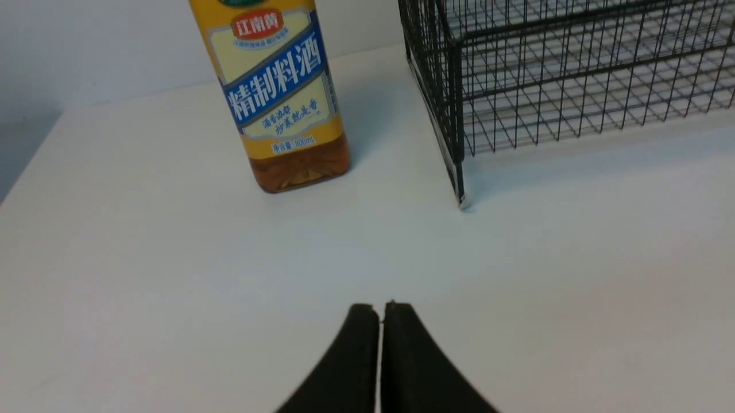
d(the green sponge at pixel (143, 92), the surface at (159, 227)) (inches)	Not in view
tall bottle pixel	(281, 92)
